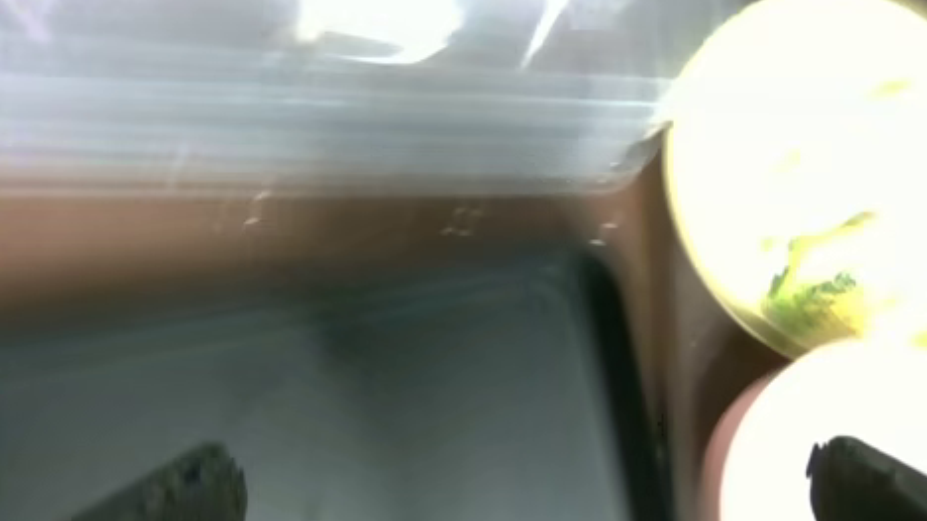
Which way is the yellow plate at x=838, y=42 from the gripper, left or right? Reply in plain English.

To bring the tool in line with the yellow plate at x=838, y=42, nudge it right.

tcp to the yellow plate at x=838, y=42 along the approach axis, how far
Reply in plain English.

The yellow plate at x=838, y=42 lies ahead of the gripper tips, along the gripper axis, by 26.5 cm.

